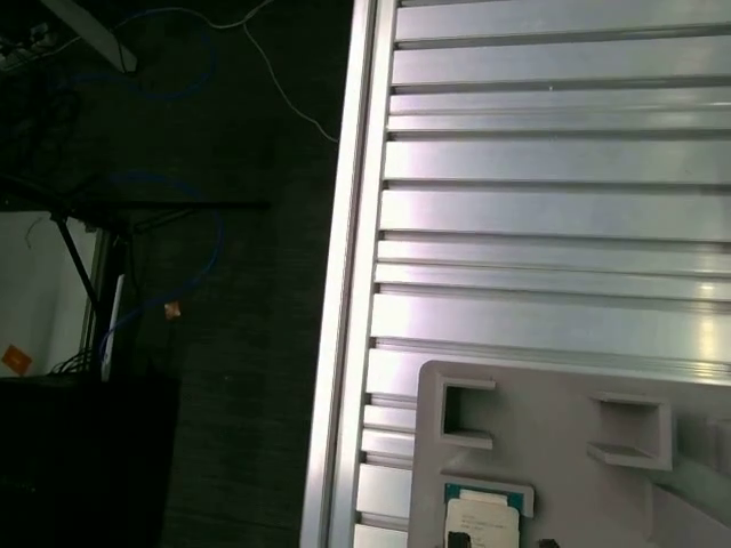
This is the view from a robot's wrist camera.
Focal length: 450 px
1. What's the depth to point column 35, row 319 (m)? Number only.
1.203
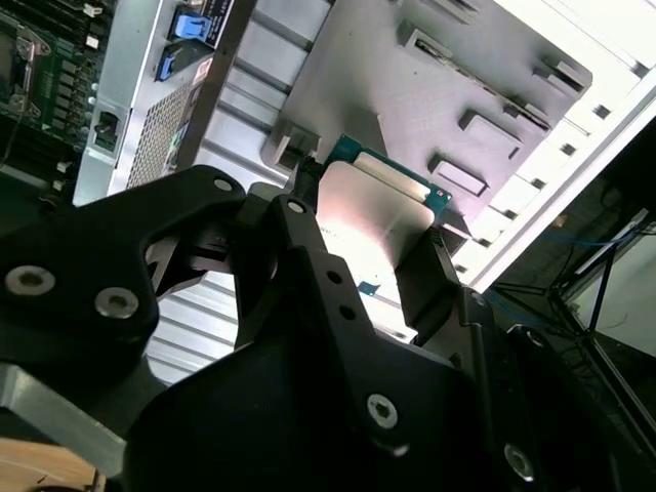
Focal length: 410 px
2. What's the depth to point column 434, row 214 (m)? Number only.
0.159
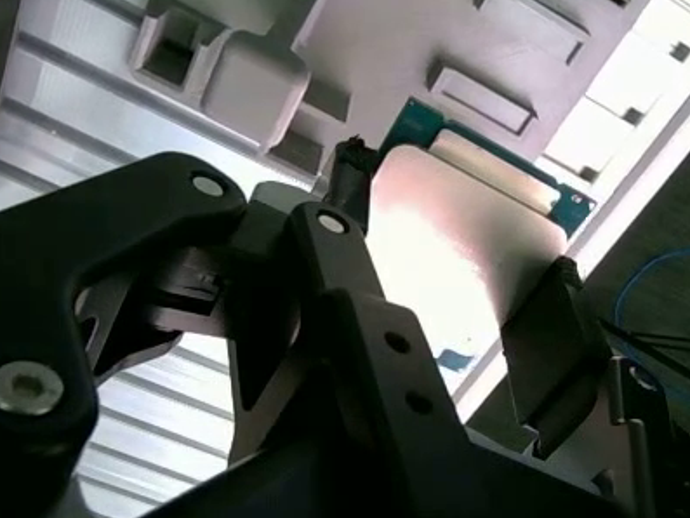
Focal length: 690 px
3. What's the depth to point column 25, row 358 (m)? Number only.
0.070
